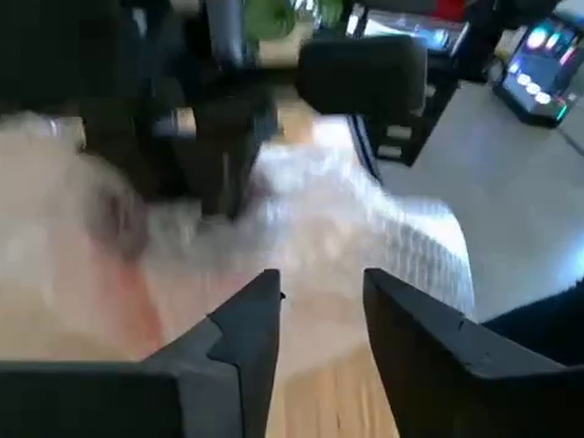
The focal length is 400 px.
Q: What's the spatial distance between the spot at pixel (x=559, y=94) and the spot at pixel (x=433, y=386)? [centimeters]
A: about 305.6 centimeters
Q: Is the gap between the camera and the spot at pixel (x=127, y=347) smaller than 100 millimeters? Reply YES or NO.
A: NO
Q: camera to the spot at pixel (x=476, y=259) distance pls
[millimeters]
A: about 1521 millimeters
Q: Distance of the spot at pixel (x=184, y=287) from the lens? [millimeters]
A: about 192 millimeters
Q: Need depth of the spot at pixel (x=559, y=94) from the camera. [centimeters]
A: about 251.0 centimeters
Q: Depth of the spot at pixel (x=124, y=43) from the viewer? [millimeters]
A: about 96 millimeters
